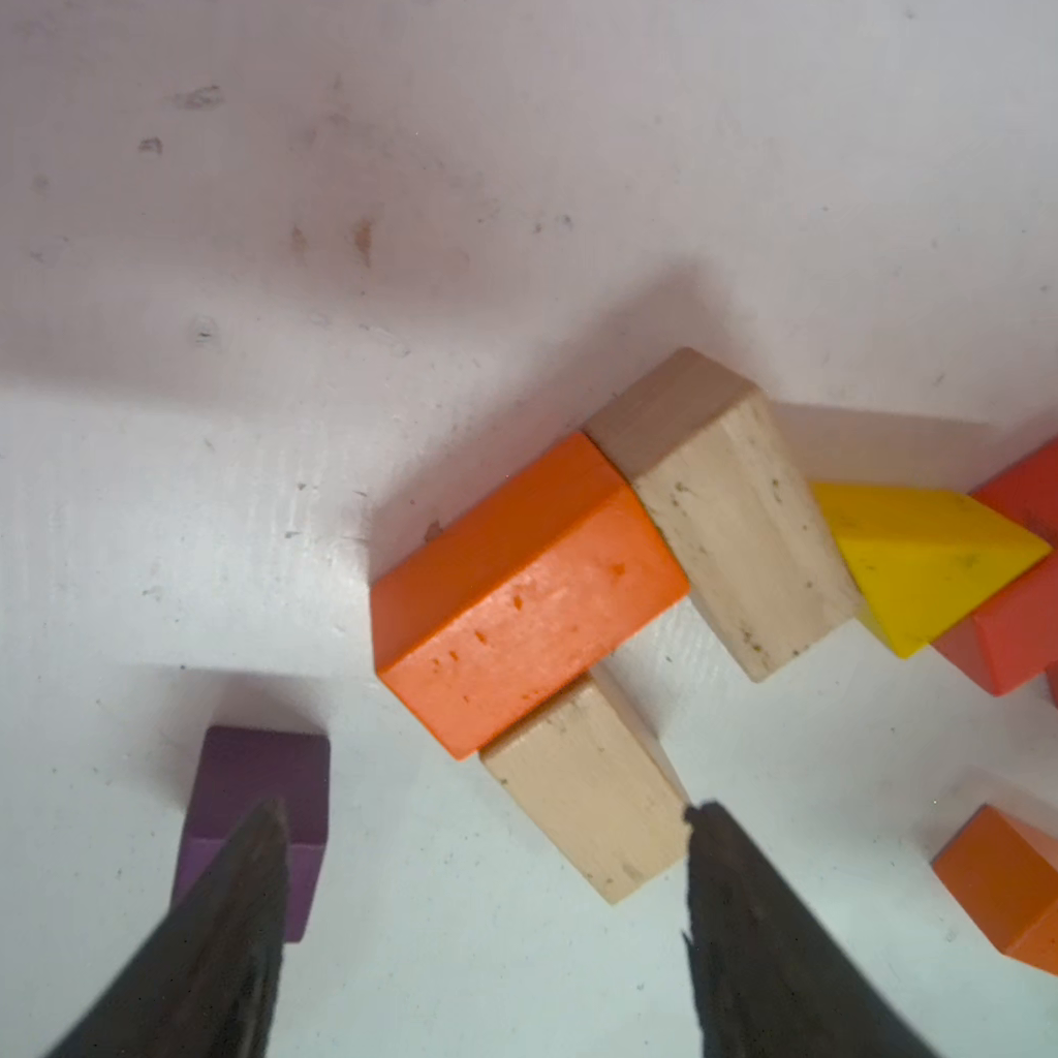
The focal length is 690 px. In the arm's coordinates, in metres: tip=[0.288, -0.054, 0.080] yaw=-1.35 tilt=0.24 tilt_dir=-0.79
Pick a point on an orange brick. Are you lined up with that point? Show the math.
Orange brick: at (500, 611)
Where the gripper would land: (435, 652)
Gap right in the image ≈ 0.013 m
Gap up in the image ≈ 0.007 m
Image right, in the arm's axes = (cos(yaw), sin(yaw)) = (cos(-1.35), sin(-1.35)) = (0.219, -0.976)
Image up, in the arm's axes = (-sin(yaw), cos(yaw)) = (0.976, 0.219)
Move = gap right × image right + gap up × image up = 0.013 × (0.219, -0.976) + 0.007 × (0.976, 0.219) = (0.010, -0.011) m
Goal = tip + move = (0.288, -0.054) + (0.010, -0.011) = (0.298, -0.065) m
Distance to move = √(0.010² + (-0.011)²) = 0.015 m
Lined up (within 0.02 m)? 0.015 < 0.02, so yes
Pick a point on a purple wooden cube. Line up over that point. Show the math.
Purple wooden cube: at (259, 766)
Where the gripper would land: (435, 652)
Gap right in the image ≈ -0.038 m
Gap up in the image ≈ -0.037 m
Image right, in the arm's axes = (cos(yaw), sin(yaw)) = (cos(-1.35), sin(-1.35)) = (0.219, -0.976)
Image up, in the arm's axes = (-sin(yaw), cos(yaw)) = (0.976, 0.219)
Move = gap right × image right + gap up × image up = -0.038 × (0.219, -0.976) + (-0.037) × (0.976, 0.219) = (-0.044, 0.029) m
Goal = tip + move = (0.288, -0.054) + (-0.044, 0.029) = (0.244, -0.025) m
Distance to move = √((-0.044)² + 0.029²) = 0.053 m
Lined up before the move (within 0.02 m)? 0.053 ≥ 0.02, so no
